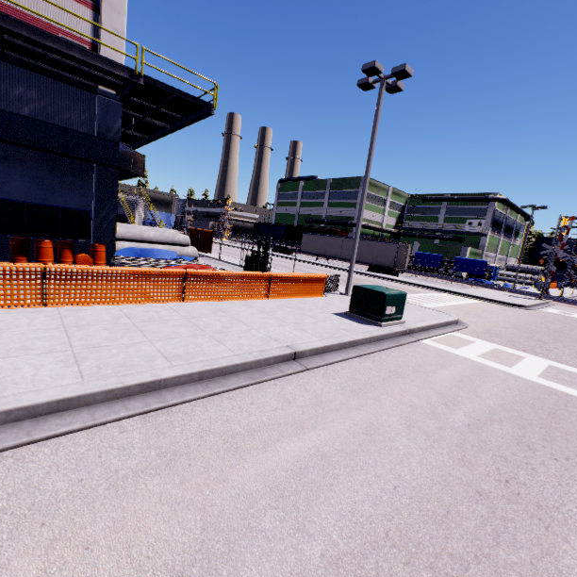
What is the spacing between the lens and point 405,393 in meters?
5.85

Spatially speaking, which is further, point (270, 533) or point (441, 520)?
point (441, 520)

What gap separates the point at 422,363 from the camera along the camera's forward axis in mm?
7634

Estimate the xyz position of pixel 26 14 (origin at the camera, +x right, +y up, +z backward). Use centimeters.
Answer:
(-994, 1042, -1134)

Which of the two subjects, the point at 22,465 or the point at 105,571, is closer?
the point at 105,571

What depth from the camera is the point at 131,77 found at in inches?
445

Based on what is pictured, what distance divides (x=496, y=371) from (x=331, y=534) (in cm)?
698

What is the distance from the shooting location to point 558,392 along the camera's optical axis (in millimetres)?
6964

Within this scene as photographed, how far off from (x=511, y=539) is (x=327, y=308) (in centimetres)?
842

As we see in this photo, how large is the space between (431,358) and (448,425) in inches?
134

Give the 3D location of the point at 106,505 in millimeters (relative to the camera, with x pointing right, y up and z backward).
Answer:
(-1672, -1990, -2781)

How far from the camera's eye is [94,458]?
3288 mm

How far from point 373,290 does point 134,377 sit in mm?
7461

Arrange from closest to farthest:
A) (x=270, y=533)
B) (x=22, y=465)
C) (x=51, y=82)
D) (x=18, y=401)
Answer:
(x=270, y=533), (x=22, y=465), (x=18, y=401), (x=51, y=82)

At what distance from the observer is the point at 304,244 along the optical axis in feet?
141

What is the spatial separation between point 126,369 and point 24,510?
7.34ft

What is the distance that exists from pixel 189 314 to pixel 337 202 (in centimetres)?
5394

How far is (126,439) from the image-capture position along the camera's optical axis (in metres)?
3.63

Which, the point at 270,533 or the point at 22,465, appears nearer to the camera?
the point at 270,533

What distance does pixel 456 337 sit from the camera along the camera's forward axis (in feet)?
34.9

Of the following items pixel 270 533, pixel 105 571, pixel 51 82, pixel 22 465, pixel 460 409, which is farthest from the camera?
pixel 51 82

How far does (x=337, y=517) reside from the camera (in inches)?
118

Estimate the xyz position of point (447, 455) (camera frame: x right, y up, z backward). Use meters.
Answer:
(2.18, -2.29, -4.17)
